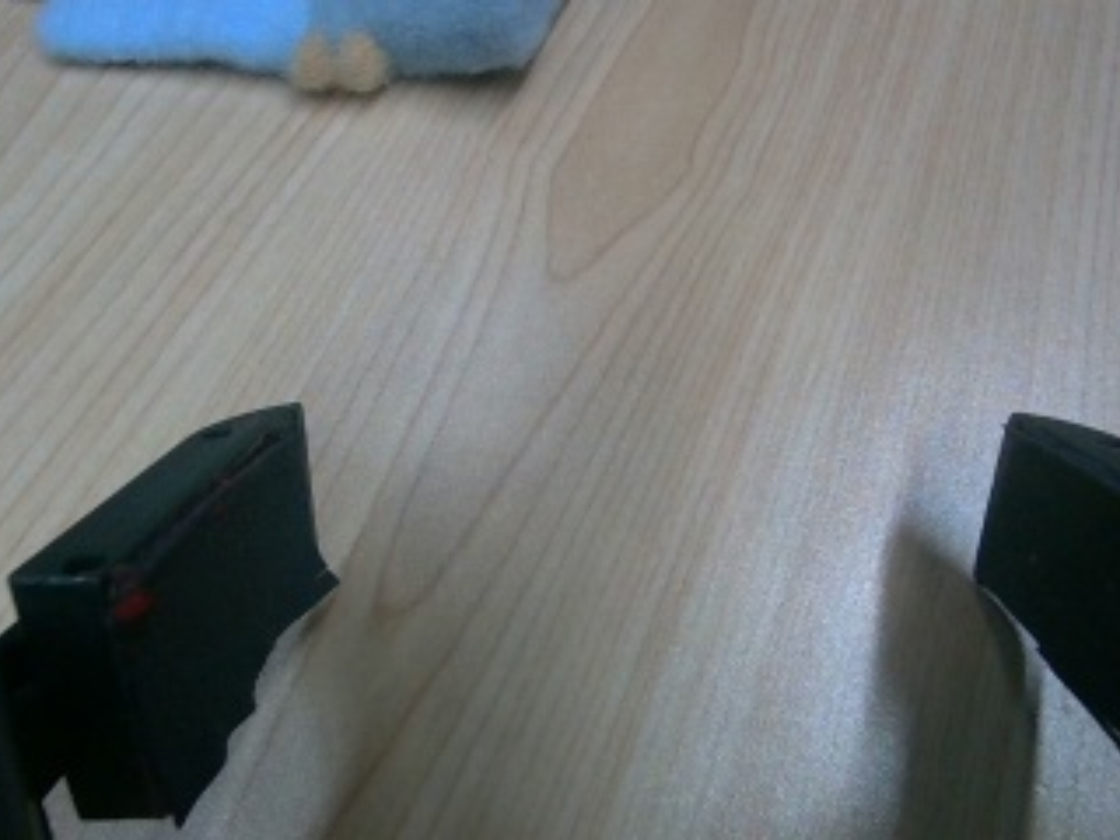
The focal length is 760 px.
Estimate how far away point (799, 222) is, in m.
0.129
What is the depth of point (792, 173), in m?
0.135
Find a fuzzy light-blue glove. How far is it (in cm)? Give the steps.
Position in the image: (344, 43)
Edges: (43, 47), (537, 47)
Size in the image = 537 − 43 = 494 px
Physical size ≈ 10.1 cm
Depth = focal length × physical size / size in the image = 760 × 10.1 / 494 = 15.5 cm
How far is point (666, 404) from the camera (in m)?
0.114
